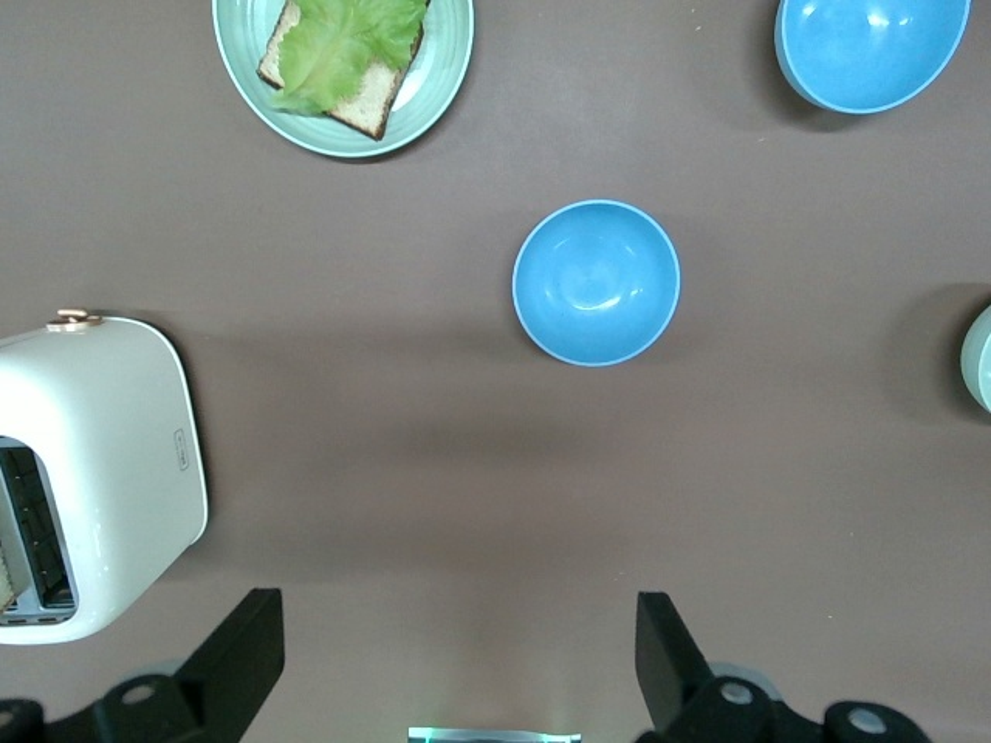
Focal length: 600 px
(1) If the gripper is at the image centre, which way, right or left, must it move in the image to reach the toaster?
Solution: left
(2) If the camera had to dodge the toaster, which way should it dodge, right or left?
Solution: right
